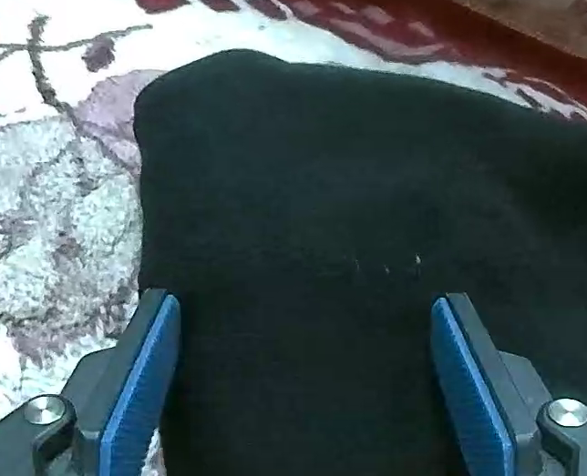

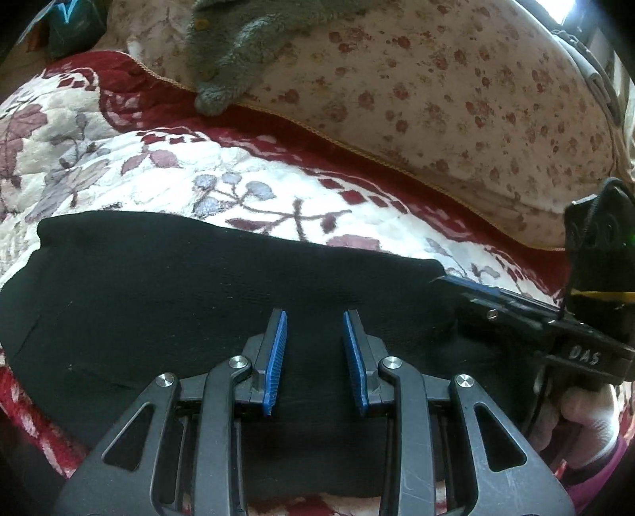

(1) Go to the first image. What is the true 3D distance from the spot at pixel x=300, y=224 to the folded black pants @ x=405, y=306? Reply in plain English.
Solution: A string stretched from the spot at pixel x=300, y=224 to the folded black pants @ x=405, y=306 would measure 3.3 centimeters.
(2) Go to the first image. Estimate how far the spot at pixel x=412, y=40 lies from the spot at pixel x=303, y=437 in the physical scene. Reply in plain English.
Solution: The Euclidean distance from the spot at pixel x=303, y=437 to the spot at pixel x=412, y=40 measures 28.1 centimeters.
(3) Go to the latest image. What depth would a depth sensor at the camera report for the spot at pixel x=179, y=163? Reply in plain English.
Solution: Seen from the camera, the spot at pixel x=179, y=163 lies at a depth of 21.3 centimeters.
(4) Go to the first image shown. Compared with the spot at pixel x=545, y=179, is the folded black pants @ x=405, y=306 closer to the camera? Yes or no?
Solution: yes
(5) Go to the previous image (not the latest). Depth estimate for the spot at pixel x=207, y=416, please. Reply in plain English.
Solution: In camera coordinates, the spot at pixel x=207, y=416 has a depth of 12.0 centimeters.
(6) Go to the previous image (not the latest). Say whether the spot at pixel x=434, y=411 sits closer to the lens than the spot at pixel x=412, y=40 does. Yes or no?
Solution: yes
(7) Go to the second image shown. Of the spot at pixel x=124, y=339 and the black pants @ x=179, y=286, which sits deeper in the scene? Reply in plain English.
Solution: In terms of distance to the camera, between the spot at pixel x=124, y=339 and the black pants @ x=179, y=286 the larger belongs to the black pants @ x=179, y=286.
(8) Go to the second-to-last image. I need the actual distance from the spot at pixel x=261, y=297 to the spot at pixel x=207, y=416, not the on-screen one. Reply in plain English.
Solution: Between the spot at pixel x=261, y=297 and the spot at pixel x=207, y=416, the distance is 3.0 centimeters.
